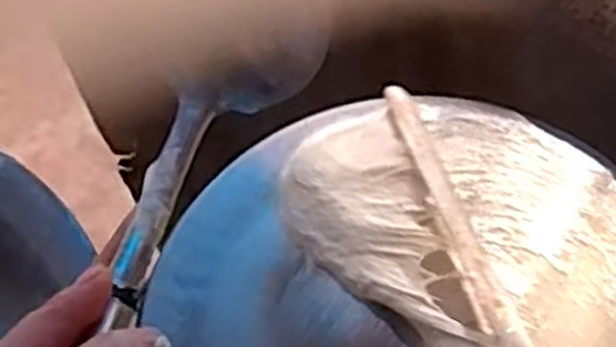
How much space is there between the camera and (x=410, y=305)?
0.554 meters

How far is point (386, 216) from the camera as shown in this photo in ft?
1.921

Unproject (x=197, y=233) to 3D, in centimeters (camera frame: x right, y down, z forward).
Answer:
(-7.7, 4.4, 62.6)

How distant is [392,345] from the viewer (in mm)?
555

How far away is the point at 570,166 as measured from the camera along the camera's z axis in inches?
24.77

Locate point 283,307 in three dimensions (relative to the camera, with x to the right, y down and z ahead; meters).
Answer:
(-0.016, 0.091, 0.578)

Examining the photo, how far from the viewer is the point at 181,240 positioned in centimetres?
62.5

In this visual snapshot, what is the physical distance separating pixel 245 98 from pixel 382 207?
0.167 meters

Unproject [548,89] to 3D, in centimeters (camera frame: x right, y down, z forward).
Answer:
(26.6, -9.4, 92.0)

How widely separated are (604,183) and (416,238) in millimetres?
162

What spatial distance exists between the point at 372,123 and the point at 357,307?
5.62 inches

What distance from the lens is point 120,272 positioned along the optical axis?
1.267 ft

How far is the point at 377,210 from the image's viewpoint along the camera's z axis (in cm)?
58.9

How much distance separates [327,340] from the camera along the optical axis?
561mm

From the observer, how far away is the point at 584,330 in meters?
0.548

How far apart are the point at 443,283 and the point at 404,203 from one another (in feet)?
0.207

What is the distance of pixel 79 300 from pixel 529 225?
347 millimetres
